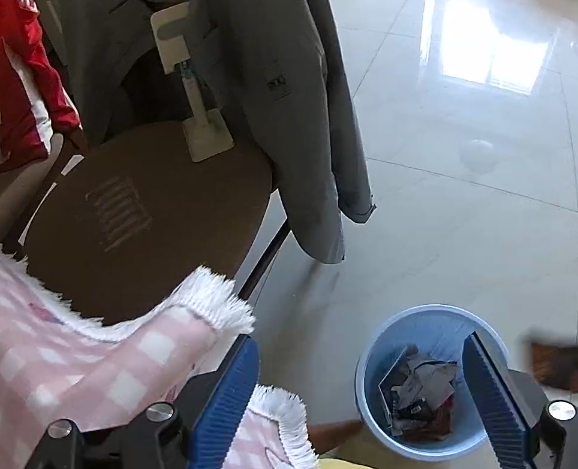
### I want to know how far the round light-blue plastic waste bin at x=429, y=384 is from the camera. A rough figure will do. Don't use digits.
six hundred forty-four millimetres

### What's the camera's distance to the blurred dark-red snack wrapper at x=566, y=365? A rough figure will do. Don't use digits.
six hundred thirty-nine millimetres

### Can you tell how far the spot at x=60, y=147 is from the camera? A rough figure will do. Don't use digits.
seven hundred forty-one millimetres

### Guess how far the spot at x=266, y=88 is from the lens. A rough figure will do. Don't use digits.
four hundred forty-five millimetres

### How much extra distance from the camera does the spot at x=508, y=303 have compared with the spot at x=322, y=20? A rough figure will do. Don't use digits.
three hundred eighty-seven millimetres

### Is the spot at x=61, y=172 farther from the camera than the glossy tiled floor at x=569, y=187, or is it the other way around?
the glossy tiled floor at x=569, y=187

